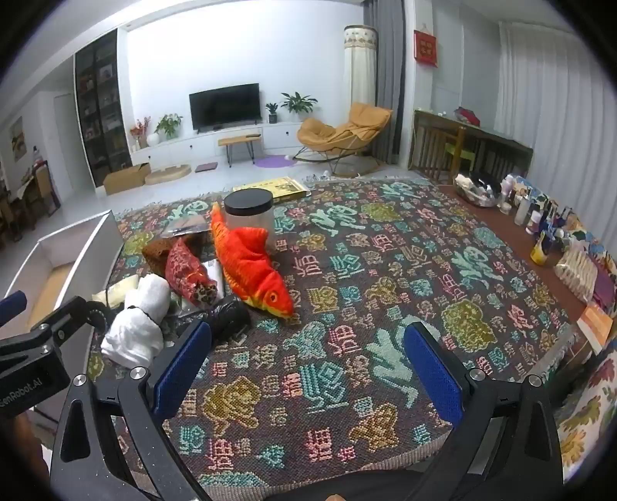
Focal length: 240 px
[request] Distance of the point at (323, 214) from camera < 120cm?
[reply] yep
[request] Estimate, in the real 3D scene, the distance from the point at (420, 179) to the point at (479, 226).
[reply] 31.2cm
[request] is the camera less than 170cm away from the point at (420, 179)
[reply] yep
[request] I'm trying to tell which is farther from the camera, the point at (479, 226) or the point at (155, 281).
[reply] the point at (479, 226)
